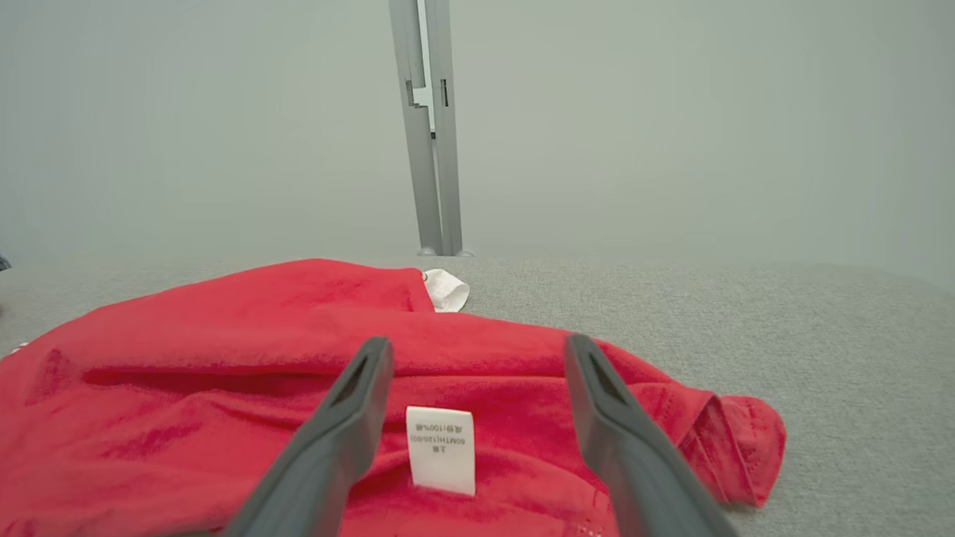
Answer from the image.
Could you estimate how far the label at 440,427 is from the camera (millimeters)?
159
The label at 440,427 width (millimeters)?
25
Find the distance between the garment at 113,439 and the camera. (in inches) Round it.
9
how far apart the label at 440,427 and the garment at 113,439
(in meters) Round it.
0.18
